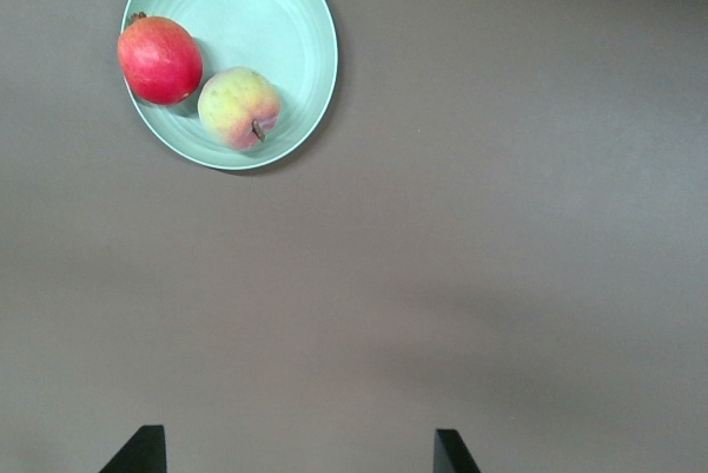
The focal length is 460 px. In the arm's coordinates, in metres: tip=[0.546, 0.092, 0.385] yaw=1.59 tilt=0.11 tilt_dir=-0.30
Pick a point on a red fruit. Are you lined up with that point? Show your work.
Red fruit: pixel (160, 58)
Where the gripper would land: (332, 250)
Offset right in the image ≈ -0.160 m
Offset up in the image ≈ 0.198 m
Image right, in the arm's axes = (cos(yaw), sin(yaw)) = (cos(1.59), sin(1.59)) = (-0.019, 1.000)
Image up, in the arm's axes = (-sin(yaw), cos(yaw)) = (-1.000, -0.019)
Move = offset right · image right + offset up · image up = -0.160 · (-0.019, 1.000) + 0.198 · (-1.000, -0.019) = (-0.195, -0.164) m
New position = tip + move = (0.546, 0.092) + (-0.195, -0.164) = (0.351, -0.072) m
Distance to move = √((-0.195)² + (-0.164)²) = 0.255 m
Lined up (within 0.02 m)? 0.255 ≥ 0.02, so no
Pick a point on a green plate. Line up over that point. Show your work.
Green plate: pixel (284, 46)
Where the gripper would land: (332, 250)
Offset right in the image ≈ -0.050 m
Offset up in the image ≈ 0.222 m
Image right, in the arm's axes = (cos(yaw), sin(yaw)) = (cos(1.59), sin(1.59)) = (-0.019, 1.000)
Image up, in the arm's axes = (-sin(yaw), cos(yaw)) = (-1.000, -0.019)
Move = offset right · image right + offset up · image up = -0.050 · (-0.019, 1.000) + 0.222 · (-1.000, -0.019) = (-0.221, -0.054) m
New position = tip + move = (0.546, 0.092) + (-0.221, -0.054) = (0.325, 0.038) m
Distance to move = √((-0.221)² + (-0.054)²) = 0.228 m
Lined up before the move (within 0.02 m)? 0.228 ≥ 0.02, so no
